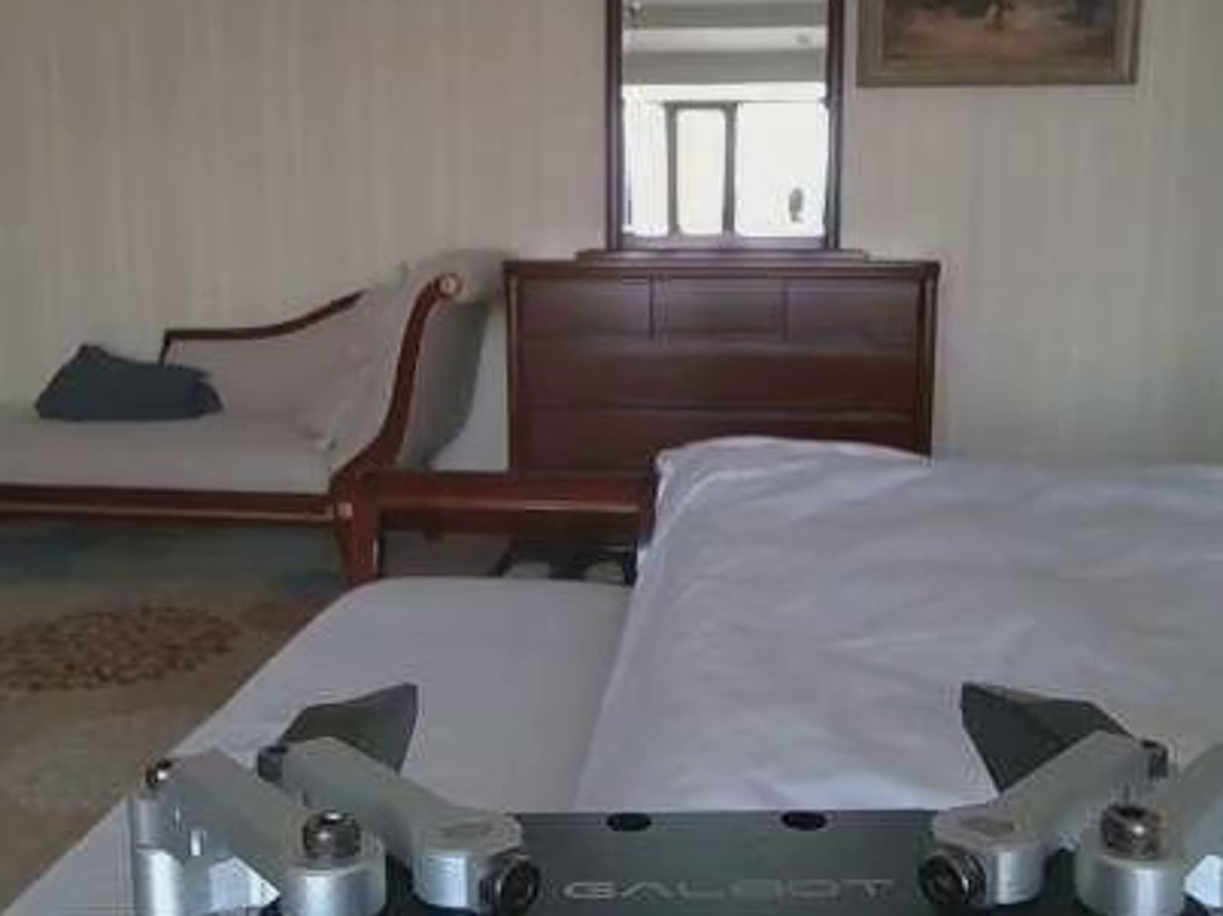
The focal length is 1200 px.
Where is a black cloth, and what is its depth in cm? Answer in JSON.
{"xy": [98, 386], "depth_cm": 348.7}
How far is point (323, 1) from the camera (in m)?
3.62
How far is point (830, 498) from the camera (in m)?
1.45
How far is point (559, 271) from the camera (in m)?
3.22
